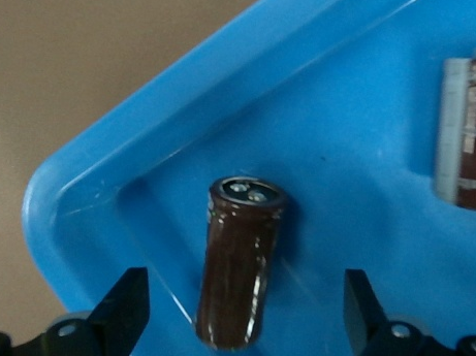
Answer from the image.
> Tell me the gap between the fingertips and the dark brown capacitor near column 245, row 205. Use inches. Reply in plain English.
The separation between the fingertips and the dark brown capacitor near column 245, row 205 measures 1.9 inches.
